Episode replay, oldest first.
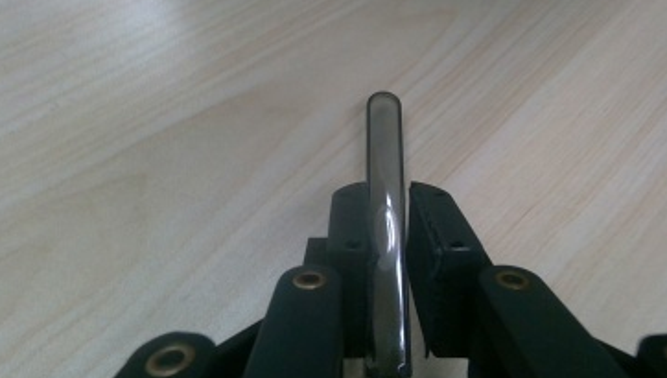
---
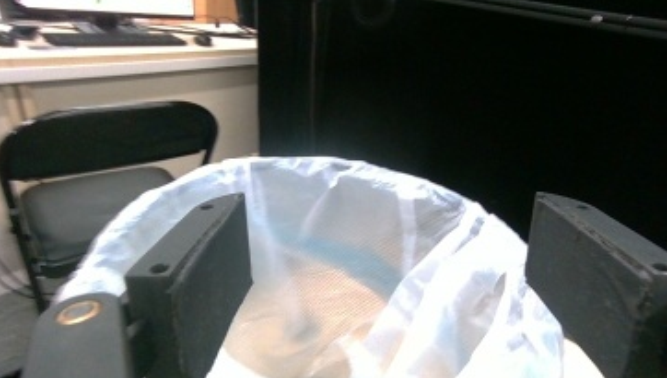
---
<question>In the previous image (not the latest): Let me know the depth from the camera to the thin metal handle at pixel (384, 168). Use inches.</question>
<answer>Estimated at 4.0 inches.</answer>
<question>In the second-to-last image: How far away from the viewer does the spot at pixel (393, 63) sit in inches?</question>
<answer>Its depth is about 5.9 inches.</answer>
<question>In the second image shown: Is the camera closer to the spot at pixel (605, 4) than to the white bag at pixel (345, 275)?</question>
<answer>no</answer>
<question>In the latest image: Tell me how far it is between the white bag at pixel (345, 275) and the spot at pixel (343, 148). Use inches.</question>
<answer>Around 50.9 inches.</answer>
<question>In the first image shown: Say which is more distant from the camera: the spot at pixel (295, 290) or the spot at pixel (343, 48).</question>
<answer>The spot at pixel (343, 48) is more distant.</answer>
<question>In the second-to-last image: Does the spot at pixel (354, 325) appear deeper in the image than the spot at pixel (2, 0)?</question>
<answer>no</answer>
